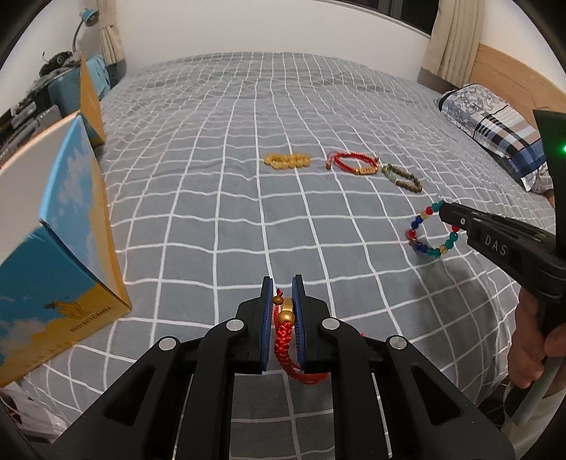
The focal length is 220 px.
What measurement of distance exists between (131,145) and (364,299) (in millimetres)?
431

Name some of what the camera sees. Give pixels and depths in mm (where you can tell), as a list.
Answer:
- ring (429, 230)
- bed (219, 212): 218 mm

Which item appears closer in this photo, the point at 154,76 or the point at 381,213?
the point at 381,213

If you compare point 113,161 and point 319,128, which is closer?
point 113,161

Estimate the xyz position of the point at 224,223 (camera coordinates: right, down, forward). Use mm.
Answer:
(-57, -9, 212)

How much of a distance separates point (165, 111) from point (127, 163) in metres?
0.267

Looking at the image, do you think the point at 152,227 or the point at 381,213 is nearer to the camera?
the point at 152,227

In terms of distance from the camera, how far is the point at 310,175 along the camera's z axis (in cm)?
26.8

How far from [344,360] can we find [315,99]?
0.638 m

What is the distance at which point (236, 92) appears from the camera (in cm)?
54.6

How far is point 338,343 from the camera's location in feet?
0.209

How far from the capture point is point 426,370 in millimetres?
45

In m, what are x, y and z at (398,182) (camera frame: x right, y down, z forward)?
(0.170, -0.073, 0.277)

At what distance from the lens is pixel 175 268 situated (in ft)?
0.558

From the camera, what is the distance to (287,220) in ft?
0.734

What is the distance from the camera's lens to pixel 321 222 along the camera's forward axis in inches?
8.79

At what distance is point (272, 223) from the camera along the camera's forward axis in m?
0.221

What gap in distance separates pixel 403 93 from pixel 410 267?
0.986 m
